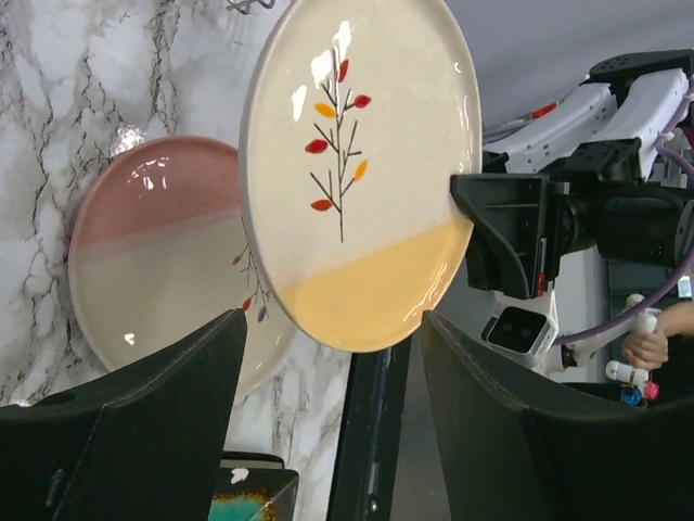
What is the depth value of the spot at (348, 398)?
19.3 inches.
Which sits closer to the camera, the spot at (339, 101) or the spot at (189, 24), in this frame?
The spot at (339, 101).
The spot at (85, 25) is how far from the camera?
10.9 inches.
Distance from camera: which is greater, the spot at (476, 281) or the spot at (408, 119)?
The spot at (476, 281).
